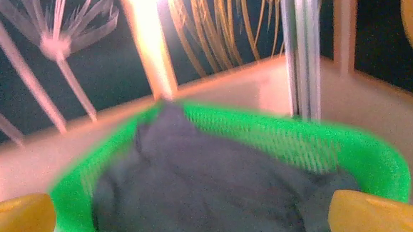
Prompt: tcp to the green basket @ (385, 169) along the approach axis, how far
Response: Approx. 15.6 centimetres.

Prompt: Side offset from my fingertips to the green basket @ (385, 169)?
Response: Right: 20.0 centimetres.

